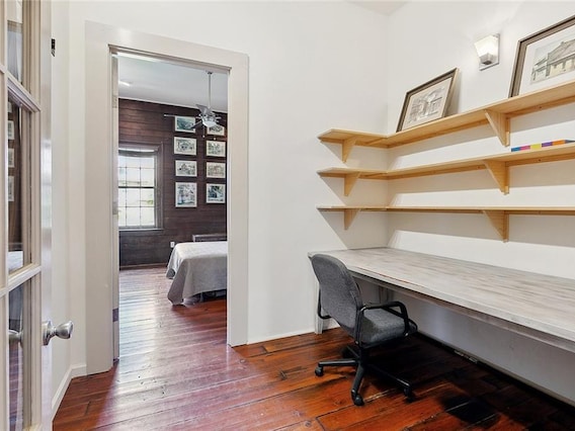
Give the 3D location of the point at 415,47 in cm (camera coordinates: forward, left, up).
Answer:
(276, -114, 150)

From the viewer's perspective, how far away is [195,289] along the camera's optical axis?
3.50m

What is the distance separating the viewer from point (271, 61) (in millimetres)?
2541

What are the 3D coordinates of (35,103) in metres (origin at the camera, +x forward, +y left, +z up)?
(0.75, 0.62, 0.28)

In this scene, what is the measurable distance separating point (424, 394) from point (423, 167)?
158 cm

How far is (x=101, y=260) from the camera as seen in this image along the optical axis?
206 centimetres

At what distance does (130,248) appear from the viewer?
546 cm

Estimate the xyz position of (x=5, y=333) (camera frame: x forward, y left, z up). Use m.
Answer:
(0.58, 0.54, -0.23)

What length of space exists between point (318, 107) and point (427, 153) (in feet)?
3.38

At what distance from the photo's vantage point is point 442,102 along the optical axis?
7.91 feet

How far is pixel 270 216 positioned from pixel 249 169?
0.42m

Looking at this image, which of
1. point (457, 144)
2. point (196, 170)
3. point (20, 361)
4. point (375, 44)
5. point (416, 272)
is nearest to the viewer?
point (20, 361)

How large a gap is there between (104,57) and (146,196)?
4.04 m

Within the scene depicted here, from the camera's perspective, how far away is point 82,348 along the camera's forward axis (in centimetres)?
205

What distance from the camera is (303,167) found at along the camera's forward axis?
2678 millimetres

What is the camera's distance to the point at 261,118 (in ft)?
8.23

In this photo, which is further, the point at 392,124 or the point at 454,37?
the point at 392,124

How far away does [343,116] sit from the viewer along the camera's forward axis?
9.33ft

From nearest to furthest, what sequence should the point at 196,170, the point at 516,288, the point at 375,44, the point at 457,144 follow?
the point at 516,288 < the point at 457,144 < the point at 375,44 < the point at 196,170

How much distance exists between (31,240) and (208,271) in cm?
294

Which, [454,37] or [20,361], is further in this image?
[454,37]

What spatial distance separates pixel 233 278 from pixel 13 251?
1.86 meters

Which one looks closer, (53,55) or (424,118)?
(53,55)
